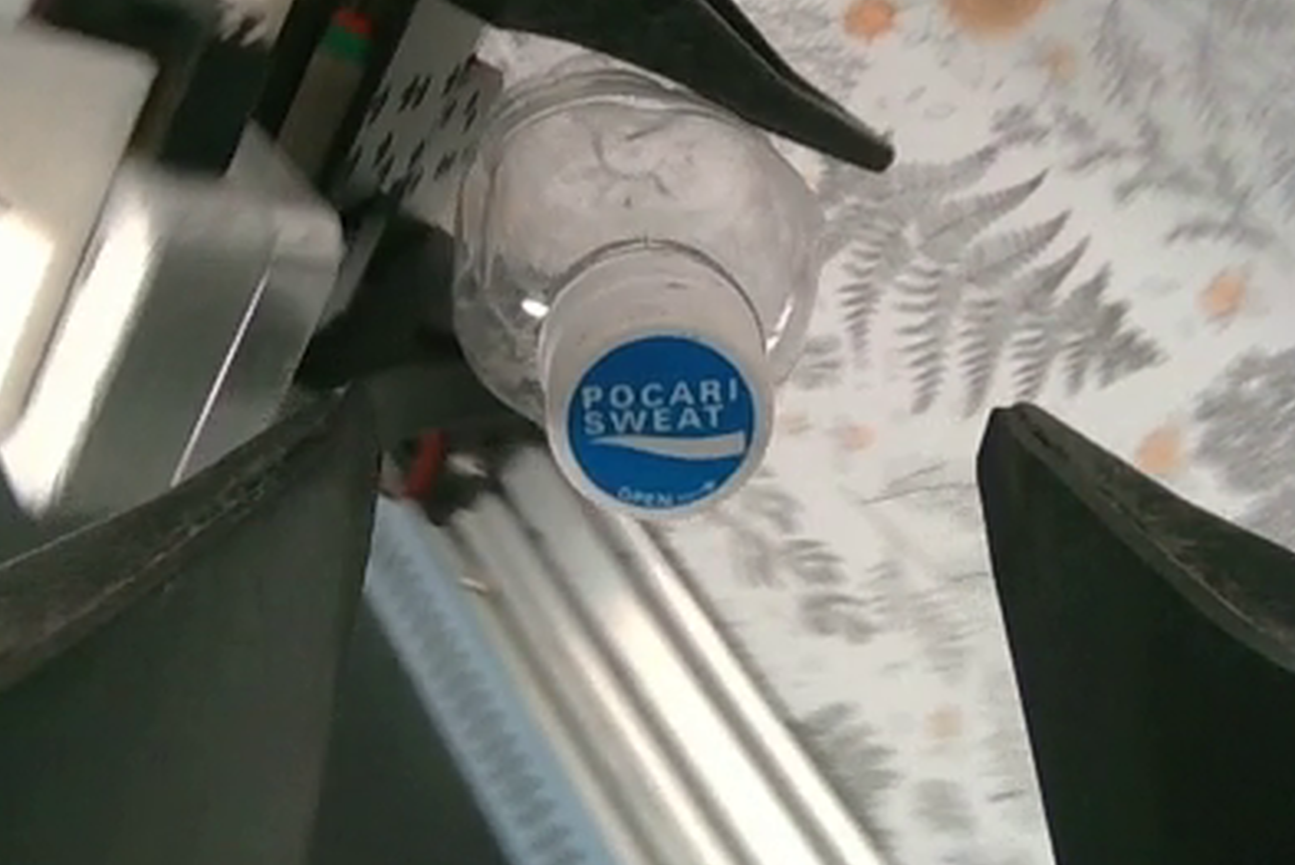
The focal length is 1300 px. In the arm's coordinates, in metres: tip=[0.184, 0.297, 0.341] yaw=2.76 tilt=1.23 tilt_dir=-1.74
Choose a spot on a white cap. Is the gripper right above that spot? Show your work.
White cap: at (655, 346)
Going straight down, the gripper lands at: (751, 445)
Gap right in the image ~ -0.008 m
Gap up in the image ~ 0.012 m
Image right, in the arm's axes = (cos(yaw), sin(yaw)) = (cos(2.76), sin(2.76)) = (-0.928, 0.372)
Image up, in the arm's axes = (-sin(yaw), cos(yaw)) = (-0.372, -0.928)
Move = gap right * image right + gap up * image up = -0.008 * (-0.928, 0.372) + 0.012 * (-0.372, -0.928) = (0.003, -0.014) m
Target = tip + move = (0.184, 0.297) + (0.003, -0.014) = (0.187, 0.283) m
Length of the move = sqrt(0.003**2 + (-0.014)**2) = 0.014 m
Lined up (within 0.02 m)? 0.014 < 0.02, so yes
